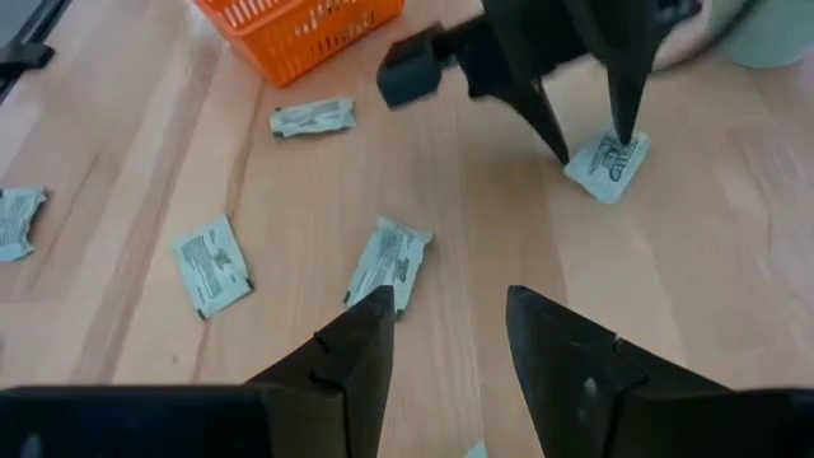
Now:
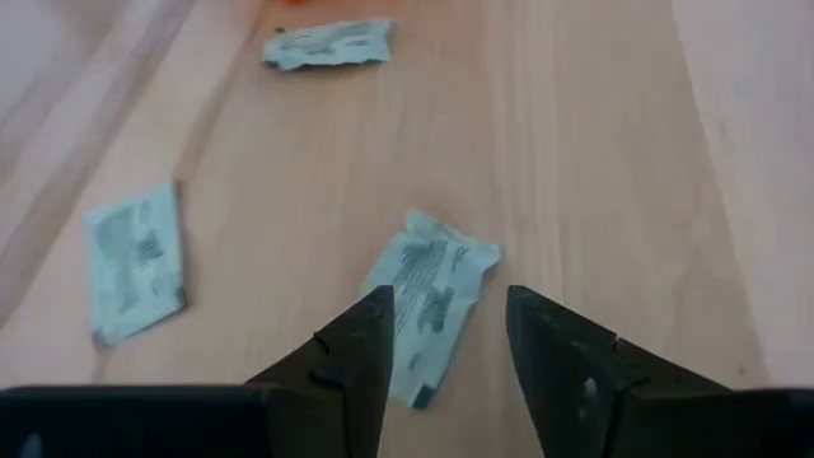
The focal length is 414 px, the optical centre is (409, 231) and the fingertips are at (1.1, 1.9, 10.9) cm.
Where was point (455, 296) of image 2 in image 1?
[410, 262]
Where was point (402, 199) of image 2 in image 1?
[374, 212]
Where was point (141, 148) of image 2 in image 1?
[196, 195]
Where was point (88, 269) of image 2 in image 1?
[183, 274]
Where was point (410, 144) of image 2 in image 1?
[374, 179]
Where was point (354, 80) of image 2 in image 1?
[333, 142]
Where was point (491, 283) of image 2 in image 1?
[429, 252]
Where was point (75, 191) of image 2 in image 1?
[156, 225]
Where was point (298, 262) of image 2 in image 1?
[317, 256]
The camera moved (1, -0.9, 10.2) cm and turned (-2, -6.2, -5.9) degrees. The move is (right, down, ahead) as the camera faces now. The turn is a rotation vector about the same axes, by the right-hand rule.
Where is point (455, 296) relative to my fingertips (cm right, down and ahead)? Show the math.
In image 1: (410, 262)
Lens distortion: small
Corrected for the turn = (410, 262) rotated by (2, 6.2, 5.9) degrees = (452, 250)
Parallax in y = 250 - 296 = -46 px
Pixels from centre = 250 - 231 = 19 px
Depth = (focal length · move down - pixels from centre · move ahead) / parallax = (414 · (-0.9) - 19 · 10.2) / (-46) = (-372.6 - 193.8) / (-46) = -566.4 / (-46) = 12.3 cm
Right of the camera = (x - centre x) · depth / focal length = (455 - 409) · 12.3 / 414 = 1.4 cm
Down from the camera = (y - centre y) · depth / focal length = (296 - 231) · 12.3 / 414 = 1.9 cm
From the fingertips = (right, down, depth) - fingertips = (1.4, 1.9, 12.3) - (1.1, 1.9, 10.9) = (0.3, 0.0, 1.4) cm
Between the fingers? maybe
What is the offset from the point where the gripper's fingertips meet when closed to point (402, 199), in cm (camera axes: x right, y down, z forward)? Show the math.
In image 1: (374, 212)
Lens distortion: small
Corrected for the turn = (374, 212) rotated by (2, 6.2, 5.9) degrees = (422, 196)
Parallax in x = 422 - 402 = 20 px
Pixels from centre = 422 - 409 = 13 px
Depth = (focal length · move right - pixels from centre · move ahead) / parallax = (414 · 1 - 13 · 10.2) / 20 = (414 - 132.6) / 20 = 281.4 / 20 = 14.1 cm
Right of the camera = (x - centre x) · depth / focal length = (402 - 409) · 14.1 / 414 = -0.2 cm
Down from the camera = (y - centre y) · depth / focal length = (199 - 231) · 14.1 / 414 = -1.1 cm
From the fingertips = (right, down, depth) - fingertips = (-0.2, -1.1, 14.1) - (1.1, 1.9, 10.9) = (-1.3, -3.0, 3.2) cm
Between the fingers? no
